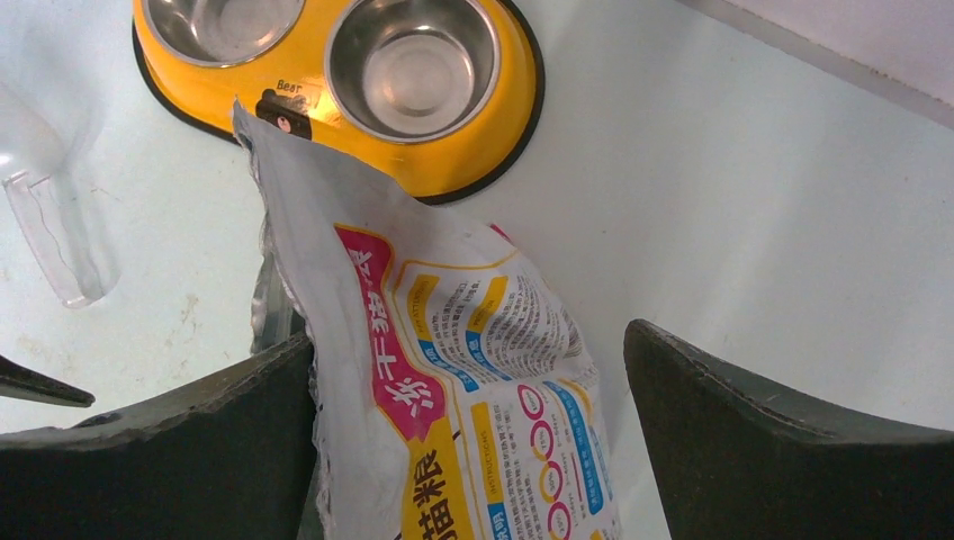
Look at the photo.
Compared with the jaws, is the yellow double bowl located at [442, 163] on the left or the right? left
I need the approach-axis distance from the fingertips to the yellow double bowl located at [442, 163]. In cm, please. 23.1
